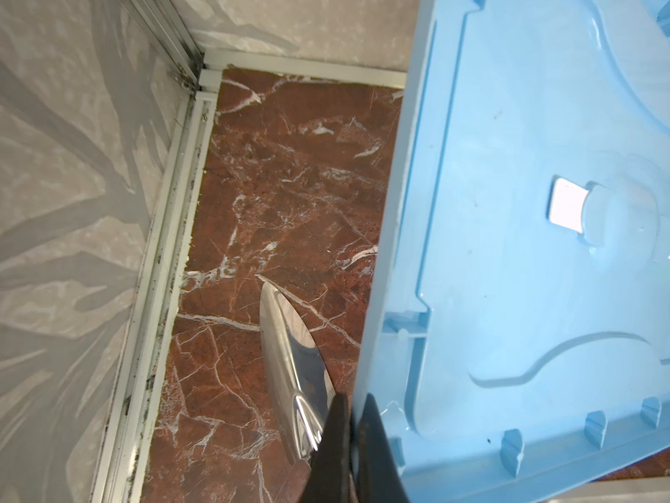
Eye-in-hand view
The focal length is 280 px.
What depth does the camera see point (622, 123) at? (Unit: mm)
About 127 mm from the camera.
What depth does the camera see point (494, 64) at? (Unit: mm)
About 98 mm from the camera.
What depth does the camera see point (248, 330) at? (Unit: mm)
About 306 mm from the camera.
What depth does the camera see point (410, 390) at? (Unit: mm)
About 103 mm from the camera.
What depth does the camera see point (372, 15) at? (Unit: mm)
About 307 mm from the camera.
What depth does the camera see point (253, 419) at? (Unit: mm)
About 291 mm from the camera.
